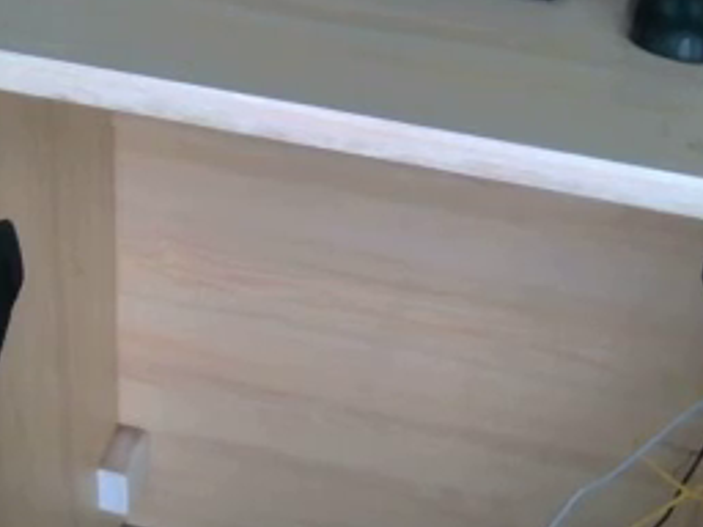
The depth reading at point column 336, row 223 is 883 millimeters.
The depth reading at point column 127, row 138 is 858 millimeters.
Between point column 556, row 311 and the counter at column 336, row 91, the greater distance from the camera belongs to point column 556, row 311.
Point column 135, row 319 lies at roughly 993 millimeters from the camera.
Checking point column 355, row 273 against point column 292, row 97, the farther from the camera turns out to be point column 355, row 273.
